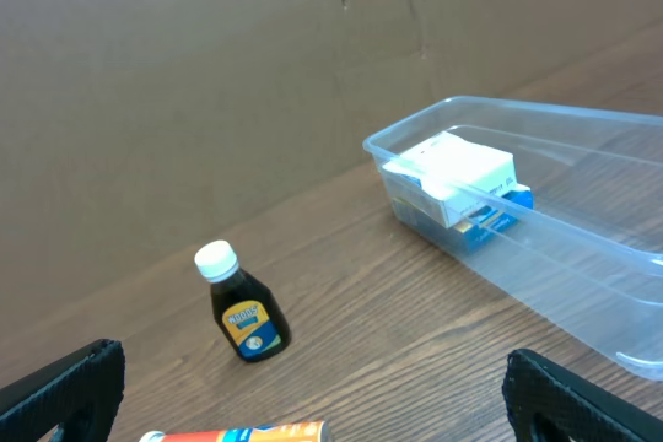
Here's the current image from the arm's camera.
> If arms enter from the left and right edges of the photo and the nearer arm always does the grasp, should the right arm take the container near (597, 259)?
yes
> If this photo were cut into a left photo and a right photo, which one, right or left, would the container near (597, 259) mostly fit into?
right
